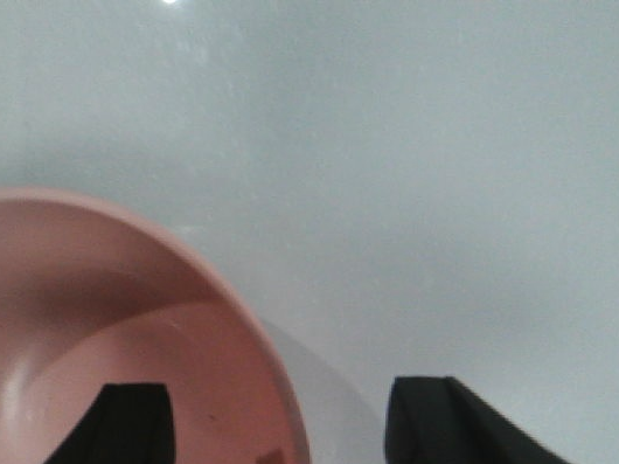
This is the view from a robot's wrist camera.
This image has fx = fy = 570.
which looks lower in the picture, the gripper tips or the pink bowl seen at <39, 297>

the gripper tips

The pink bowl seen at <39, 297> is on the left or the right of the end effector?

left

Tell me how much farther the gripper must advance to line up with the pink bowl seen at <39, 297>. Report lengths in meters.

about 0.061 m

